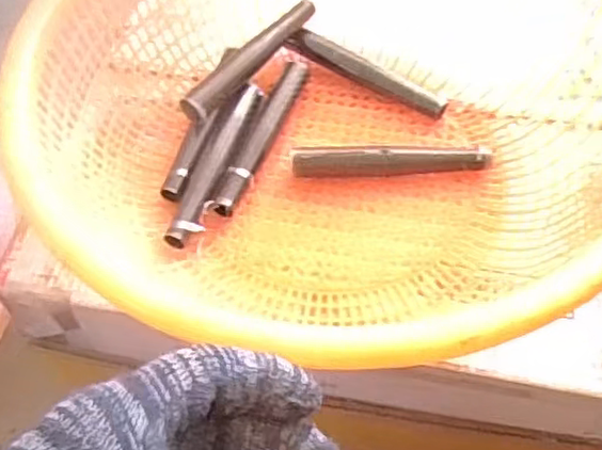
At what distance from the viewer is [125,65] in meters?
0.520

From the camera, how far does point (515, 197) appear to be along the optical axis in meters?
0.503

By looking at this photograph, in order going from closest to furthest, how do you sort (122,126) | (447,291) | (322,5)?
(447,291)
(122,126)
(322,5)

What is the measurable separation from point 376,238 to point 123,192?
0.184 meters

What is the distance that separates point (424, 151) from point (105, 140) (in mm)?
234

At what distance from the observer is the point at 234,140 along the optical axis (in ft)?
1.688

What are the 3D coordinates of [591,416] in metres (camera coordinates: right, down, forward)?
(0.190, 0.125, 0.451)

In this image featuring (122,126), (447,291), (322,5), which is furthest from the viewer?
(322,5)

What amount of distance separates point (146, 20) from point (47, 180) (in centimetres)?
20.2

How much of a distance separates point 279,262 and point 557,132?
0.743 ft

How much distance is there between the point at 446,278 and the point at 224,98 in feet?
0.708

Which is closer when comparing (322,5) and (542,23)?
(542,23)

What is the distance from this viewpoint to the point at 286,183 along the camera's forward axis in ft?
1.684

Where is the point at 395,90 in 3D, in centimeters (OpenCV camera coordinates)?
(7.6, -10.8, 54.4)

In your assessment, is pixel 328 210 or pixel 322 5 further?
pixel 322 5

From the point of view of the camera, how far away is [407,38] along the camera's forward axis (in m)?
0.572

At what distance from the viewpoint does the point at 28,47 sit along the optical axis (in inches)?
16.59

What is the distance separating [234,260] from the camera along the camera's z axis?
47.9 cm

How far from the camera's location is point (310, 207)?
50.2cm

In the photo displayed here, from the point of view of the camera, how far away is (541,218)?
0.472 meters

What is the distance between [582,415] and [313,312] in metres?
0.189

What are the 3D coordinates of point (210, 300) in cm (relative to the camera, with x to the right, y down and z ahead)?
(-6.0, 5.0, 45.6)
